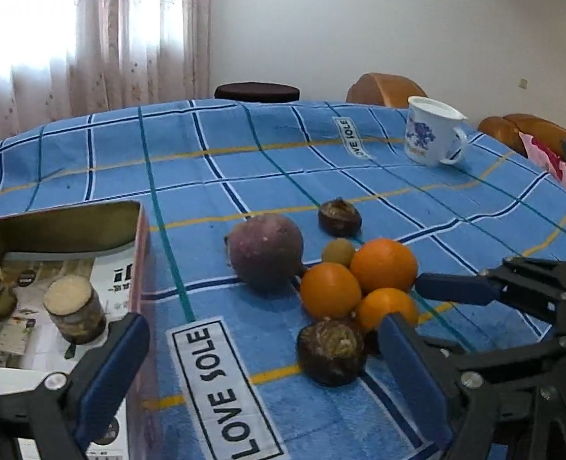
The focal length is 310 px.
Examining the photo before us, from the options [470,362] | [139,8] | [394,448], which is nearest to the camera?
[470,362]

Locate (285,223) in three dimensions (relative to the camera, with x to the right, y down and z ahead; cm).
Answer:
(0.2, -0.4, 19.9)

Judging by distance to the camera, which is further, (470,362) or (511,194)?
(511,194)

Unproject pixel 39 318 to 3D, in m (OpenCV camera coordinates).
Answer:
(-0.164, 0.061, 0.157)

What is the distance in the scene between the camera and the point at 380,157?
468 millimetres

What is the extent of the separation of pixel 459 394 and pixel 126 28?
1.802m

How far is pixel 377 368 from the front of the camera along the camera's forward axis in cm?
16.1

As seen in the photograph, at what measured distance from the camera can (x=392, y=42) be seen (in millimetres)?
2107

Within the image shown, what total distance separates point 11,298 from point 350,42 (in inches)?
104.82

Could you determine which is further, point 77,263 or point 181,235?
point 181,235

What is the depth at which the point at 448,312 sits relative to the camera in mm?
200

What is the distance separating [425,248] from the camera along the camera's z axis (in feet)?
0.866

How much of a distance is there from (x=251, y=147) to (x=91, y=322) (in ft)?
1.077

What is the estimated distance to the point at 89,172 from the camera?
0.334m

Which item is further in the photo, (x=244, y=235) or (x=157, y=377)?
(x=244, y=235)

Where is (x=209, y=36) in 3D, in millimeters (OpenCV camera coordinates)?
(-592, -1634, 2196)

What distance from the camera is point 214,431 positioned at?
0.405 feet

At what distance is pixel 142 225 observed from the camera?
7.32 inches

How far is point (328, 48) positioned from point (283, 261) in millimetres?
2543

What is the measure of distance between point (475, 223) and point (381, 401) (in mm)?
255

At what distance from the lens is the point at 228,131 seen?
1.373 feet

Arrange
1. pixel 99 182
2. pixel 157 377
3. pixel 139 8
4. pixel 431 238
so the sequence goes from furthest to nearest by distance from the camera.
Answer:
1. pixel 139 8
2. pixel 99 182
3. pixel 431 238
4. pixel 157 377

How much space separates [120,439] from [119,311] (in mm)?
87
